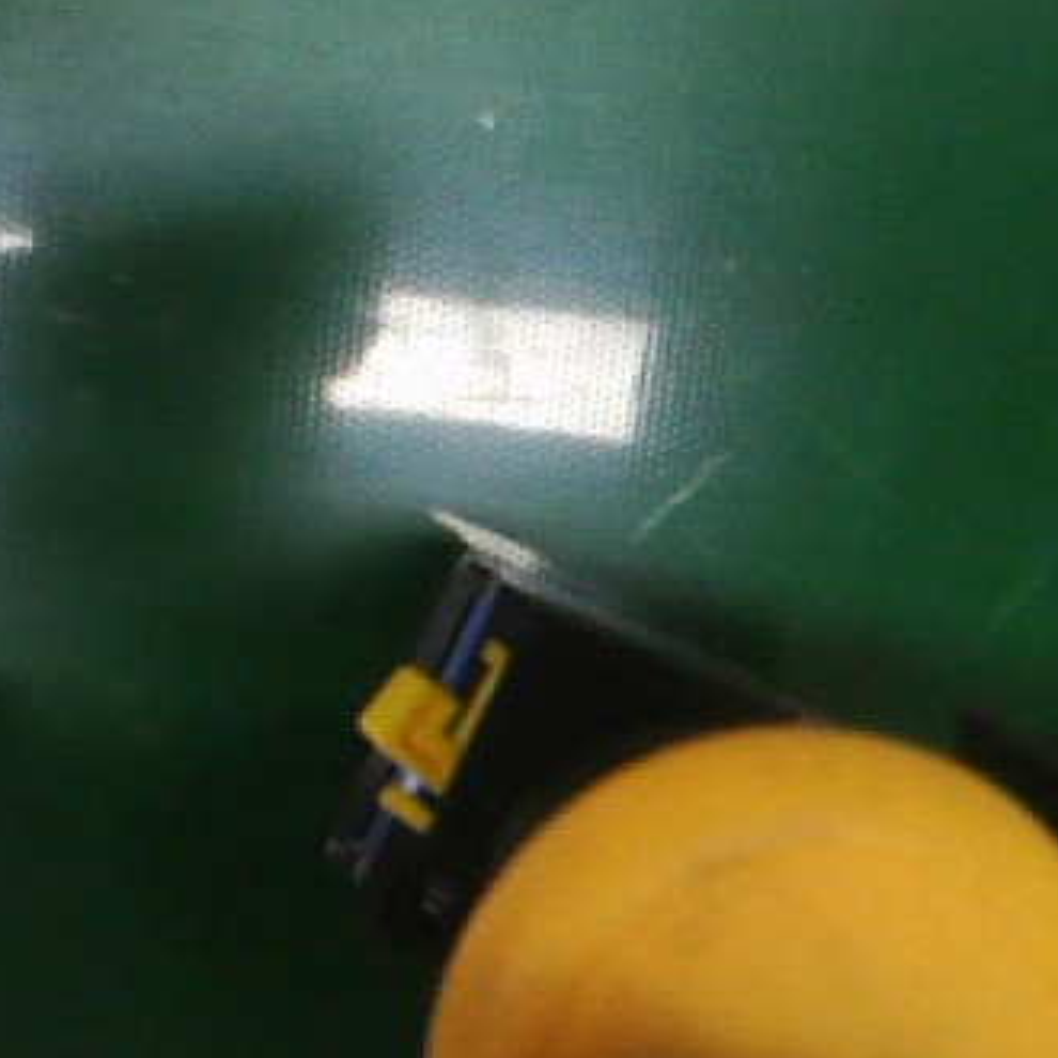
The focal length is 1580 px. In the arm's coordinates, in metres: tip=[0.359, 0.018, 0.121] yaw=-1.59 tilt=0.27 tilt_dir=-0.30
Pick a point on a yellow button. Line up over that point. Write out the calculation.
Yellow button: pixel (777, 1030)
Going straight down, the gripper lands at: (440, 939)
Offset right in the picture ~ 0.015 m
Offset up in the picture ~ 0.008 m (measured parallel to the ground, though from here the point appears below the landing spot)
Picture right, in the arm's axes = (cos(yaw), sin(yaw)) = (cos(-1.59), sin(-1.59)) = (-0.019, -1.000)
Picture up, in the arm's axes = (-sin(yaw), cos(yaw)) = (1.000, -0.019)
Move = offset right * picture right + offset up * picture up = 0.015 * (-0.019, -1.000) + 0.008 * (1.000, -0.019) = (0.008, -0.015) m
Goal = tip + move = (0.359, 0.018) + (0.008, -0.015) = (0.367, 0.003) m
Length of the move = sqrt(0.008**2 + (-0.015)**2) = 0.017 m
Lined up before moving (within 0.02 m)? 0.017 < 0.02, so yes
